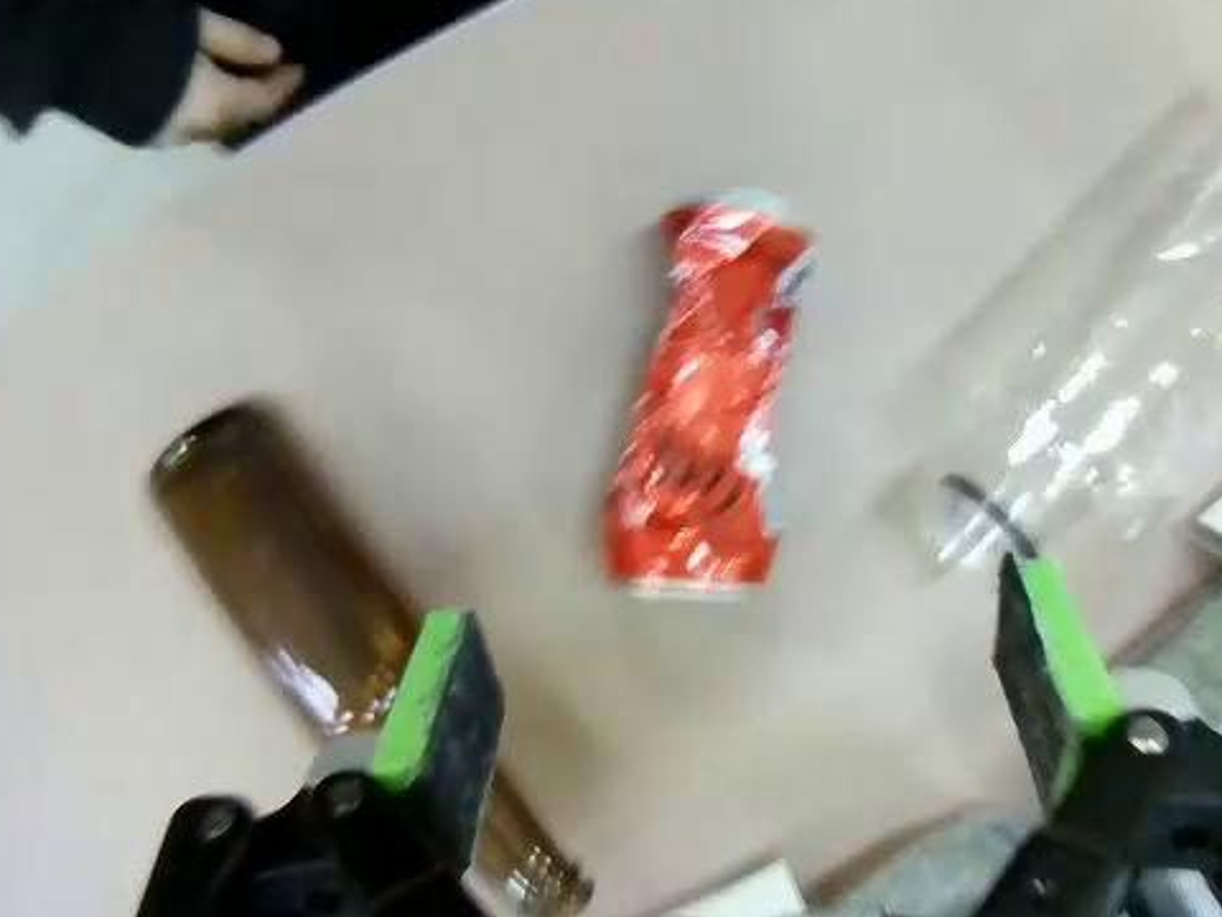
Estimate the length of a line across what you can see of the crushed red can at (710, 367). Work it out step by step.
Real span ≈ 11.9 cm
Edge pixels: (685, 589), (730, 195)
Span in pixels = √((730 − 685)² + (589 − 195)²) = 397 px
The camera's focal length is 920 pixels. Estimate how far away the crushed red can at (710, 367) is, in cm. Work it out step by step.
Distance from the camera = focal length × real span / span in pixels = 920 × 11.9 / 397 = 27.6 cm
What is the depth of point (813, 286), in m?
0.327
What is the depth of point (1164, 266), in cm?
34.3
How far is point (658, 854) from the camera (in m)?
0.297
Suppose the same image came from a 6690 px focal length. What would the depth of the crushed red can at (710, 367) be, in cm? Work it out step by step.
Distance from the camera = focal length × real span / span in pixels = 6690 × 11.9 / 397 = 200.5 cm
